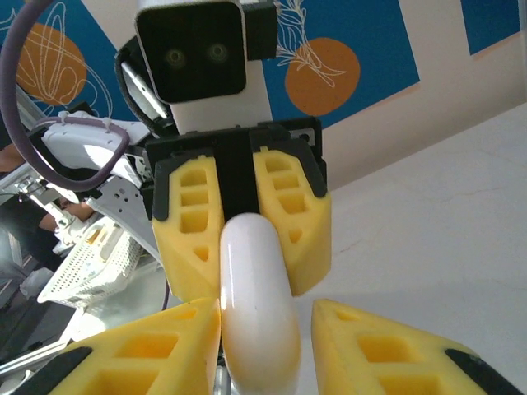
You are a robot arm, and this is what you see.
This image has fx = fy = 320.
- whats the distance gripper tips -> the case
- 1.6 centimetres
